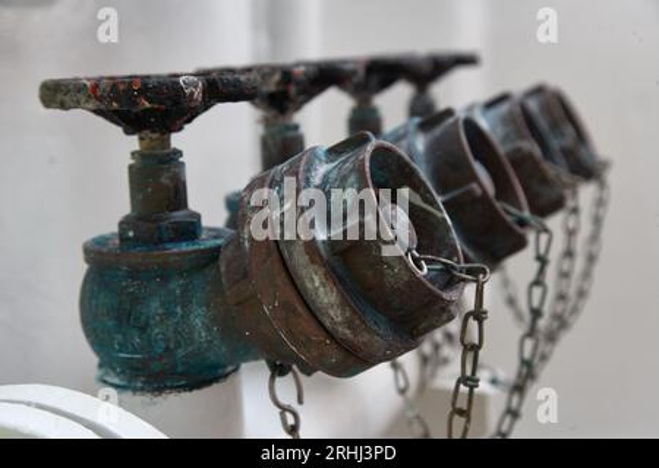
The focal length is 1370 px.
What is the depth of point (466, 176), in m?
0.97
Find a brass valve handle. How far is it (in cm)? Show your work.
Location: (147, 98)
Endpoints: (41, 100), (255, 95)
Span in the image = √((255 − 41)² + (100 − 95)²) = 214 px
Real span ≈ 12.8 cm
Distance = focal length × real span / span in the image = 1370 × 12.8 / 214 = 81.9 cm
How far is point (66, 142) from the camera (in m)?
0.95
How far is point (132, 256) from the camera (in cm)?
85.1
